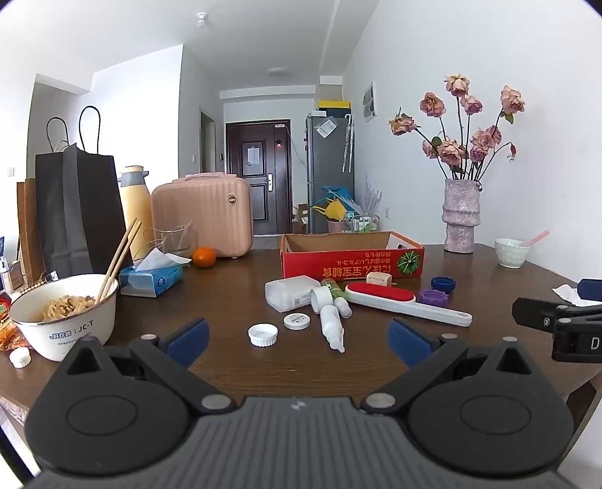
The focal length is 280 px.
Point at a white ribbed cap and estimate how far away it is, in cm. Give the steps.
Pixel: (262, 335)
Opposite edges: (248, 335), (277, 335)
Size in pixels = 277 - 248 = 29 px
Actual size ≈ 4.1 cm
Depth = focal length · actual size / size in pixels = 280 · 4.1 / 29 = 39.6 cm
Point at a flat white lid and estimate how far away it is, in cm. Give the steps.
Pixel: (297, 322)
Opposite edges: (283, 321), (309, 321)
Size in pixels = 309 - 283 = 26 px
Actual size ≈ 4.0 cm
Depth = focal length · actual size / size in pixels = 280 · 4.0 / 26 = 43.1 cm
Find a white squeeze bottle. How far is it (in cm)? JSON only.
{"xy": [332, 324], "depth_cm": 38.9}
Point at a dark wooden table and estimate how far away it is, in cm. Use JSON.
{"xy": [233, 286], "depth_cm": 60.8}
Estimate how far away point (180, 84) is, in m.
2.590
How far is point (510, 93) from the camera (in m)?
0.526
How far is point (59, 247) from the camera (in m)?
0.394
